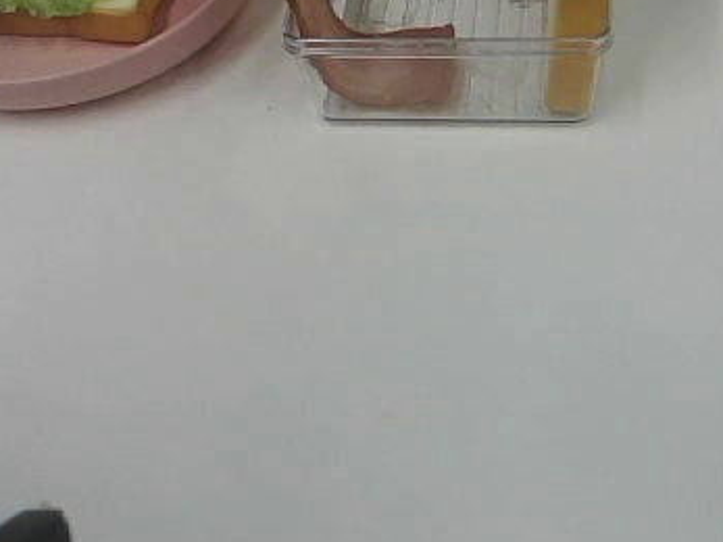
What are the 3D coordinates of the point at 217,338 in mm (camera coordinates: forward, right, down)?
(398, -54, 26)

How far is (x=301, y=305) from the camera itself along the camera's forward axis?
0.401m

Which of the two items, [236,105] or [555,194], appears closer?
[555,194]

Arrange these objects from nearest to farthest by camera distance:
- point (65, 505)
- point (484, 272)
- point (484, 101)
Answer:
point (65, 505) → point (484, 272) → point (484, 101)

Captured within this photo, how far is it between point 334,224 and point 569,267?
0.097m

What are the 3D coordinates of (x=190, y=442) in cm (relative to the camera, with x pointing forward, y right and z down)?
(37.3, -6.0, 6.1)

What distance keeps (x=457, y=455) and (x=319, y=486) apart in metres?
0.048

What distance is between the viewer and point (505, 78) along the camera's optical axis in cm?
42.2

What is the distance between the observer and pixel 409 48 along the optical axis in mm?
412

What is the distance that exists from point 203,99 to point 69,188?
0.070 meters

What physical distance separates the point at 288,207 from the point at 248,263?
3.1 centimetres

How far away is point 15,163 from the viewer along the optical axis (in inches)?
18.33

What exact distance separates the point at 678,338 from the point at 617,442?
0.048 meters

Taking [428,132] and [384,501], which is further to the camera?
[428,132]

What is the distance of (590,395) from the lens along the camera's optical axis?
361 millimetres

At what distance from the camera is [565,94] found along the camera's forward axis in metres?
0.424

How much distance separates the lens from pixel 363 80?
0.433 meters

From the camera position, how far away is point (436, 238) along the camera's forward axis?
41.2cm

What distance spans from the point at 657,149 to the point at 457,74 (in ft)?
0.289

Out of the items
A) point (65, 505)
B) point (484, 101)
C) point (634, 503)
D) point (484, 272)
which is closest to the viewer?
point (634, 503)

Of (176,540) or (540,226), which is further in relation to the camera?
(540,226)

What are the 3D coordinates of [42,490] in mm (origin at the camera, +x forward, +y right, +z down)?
(371, -109, 76)

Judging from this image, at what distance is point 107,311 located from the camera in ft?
1.353
